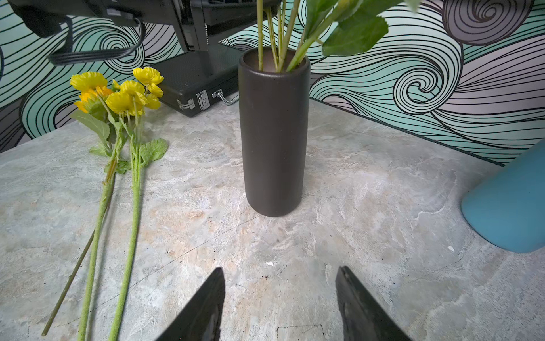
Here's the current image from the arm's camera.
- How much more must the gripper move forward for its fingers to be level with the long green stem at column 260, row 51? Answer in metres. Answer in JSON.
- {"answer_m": 0.154}
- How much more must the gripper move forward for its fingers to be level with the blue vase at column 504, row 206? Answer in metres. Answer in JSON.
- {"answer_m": 0.158}
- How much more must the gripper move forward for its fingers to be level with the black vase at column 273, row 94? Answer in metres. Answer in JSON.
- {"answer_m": 0.135}
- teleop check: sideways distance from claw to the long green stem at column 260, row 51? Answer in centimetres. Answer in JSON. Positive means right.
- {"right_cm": -1.9}
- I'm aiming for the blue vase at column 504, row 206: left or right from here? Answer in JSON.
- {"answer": "right"}
